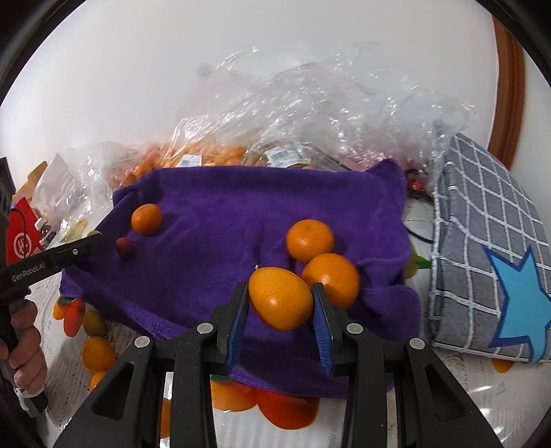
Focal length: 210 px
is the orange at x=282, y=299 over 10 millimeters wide yes
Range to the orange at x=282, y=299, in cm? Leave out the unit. 9.8
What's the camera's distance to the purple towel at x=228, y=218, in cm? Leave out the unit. 23.5
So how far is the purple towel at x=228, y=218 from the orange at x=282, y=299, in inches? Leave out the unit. 6.2
